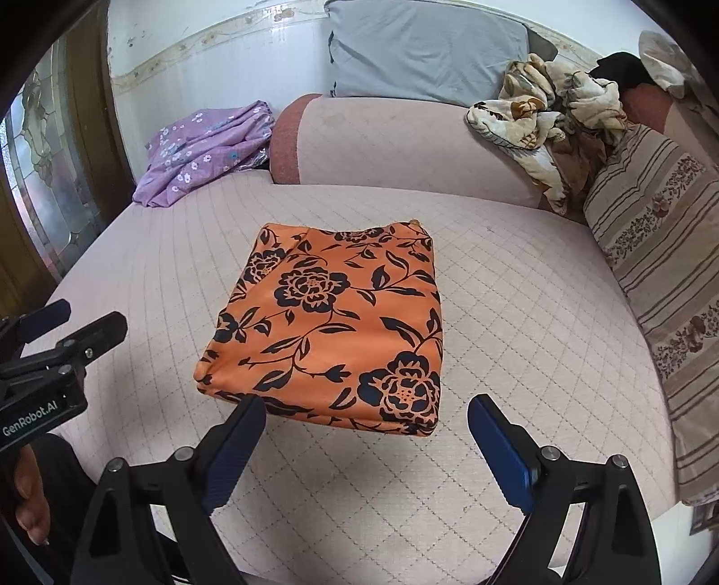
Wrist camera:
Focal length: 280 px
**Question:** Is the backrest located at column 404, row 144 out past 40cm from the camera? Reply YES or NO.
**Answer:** YES

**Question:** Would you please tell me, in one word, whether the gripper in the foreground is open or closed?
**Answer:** Open

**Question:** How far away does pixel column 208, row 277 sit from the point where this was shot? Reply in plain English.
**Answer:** It's about 37.3cm away.

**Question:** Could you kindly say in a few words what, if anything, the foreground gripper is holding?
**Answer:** Nothing at all

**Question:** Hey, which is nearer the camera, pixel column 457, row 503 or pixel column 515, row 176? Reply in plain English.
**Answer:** I'd say pixel column 457, row 503.

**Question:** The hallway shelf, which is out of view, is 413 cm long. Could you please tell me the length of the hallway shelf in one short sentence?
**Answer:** The hallway shelf is 413 cm long.

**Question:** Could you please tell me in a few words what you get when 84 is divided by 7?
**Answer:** It is twelve

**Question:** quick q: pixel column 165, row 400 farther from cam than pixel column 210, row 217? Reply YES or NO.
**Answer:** NO

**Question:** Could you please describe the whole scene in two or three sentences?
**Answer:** A folded orange cloth with a black floral pattern lies on a pale, quilted sofa or bed. Behind it are a pink bolster, a grey cushion, a purple floral cloth and a crumpled patterned fabric, with a striped cushion on the right. Black gripper parts with blue pads are visible in the foreground.

